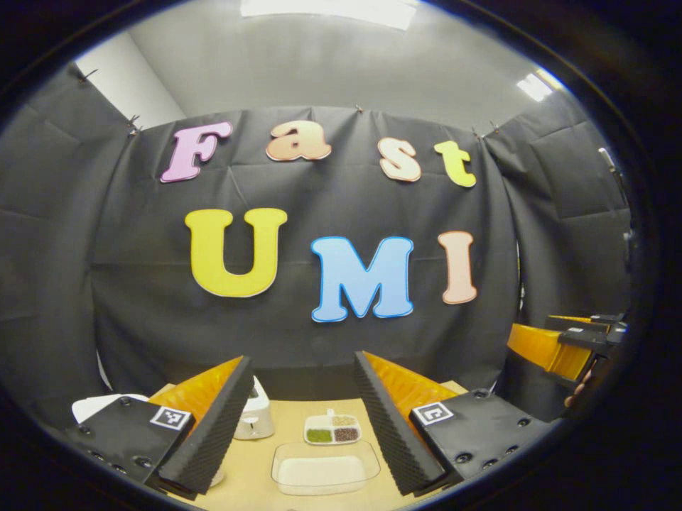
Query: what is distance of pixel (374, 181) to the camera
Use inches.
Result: 32.7 inches
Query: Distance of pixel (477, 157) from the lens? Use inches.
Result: 34.8 inches
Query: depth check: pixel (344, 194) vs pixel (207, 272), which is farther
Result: Pixel (344, 194)
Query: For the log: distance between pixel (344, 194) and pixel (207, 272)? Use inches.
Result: 23.1 inches
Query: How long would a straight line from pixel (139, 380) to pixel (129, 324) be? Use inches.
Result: 12.3 inches
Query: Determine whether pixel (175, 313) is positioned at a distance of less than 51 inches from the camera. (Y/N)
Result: Y
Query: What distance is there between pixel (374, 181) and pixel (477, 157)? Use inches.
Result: 24.2 inches
